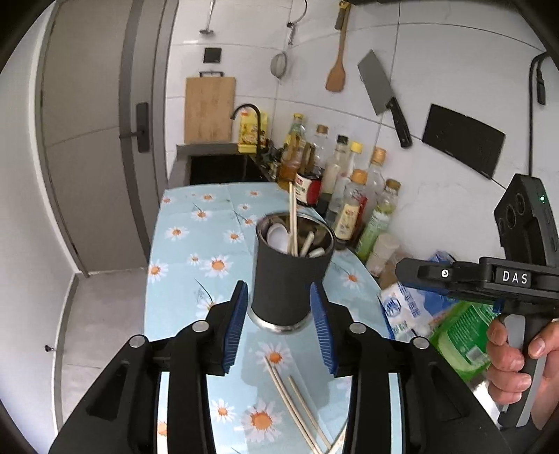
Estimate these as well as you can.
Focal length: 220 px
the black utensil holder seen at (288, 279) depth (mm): 259
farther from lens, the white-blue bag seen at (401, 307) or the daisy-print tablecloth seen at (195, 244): daisy-print tablecloth
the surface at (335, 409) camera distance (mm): 224
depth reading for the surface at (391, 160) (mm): 443
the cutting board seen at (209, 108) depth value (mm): 936
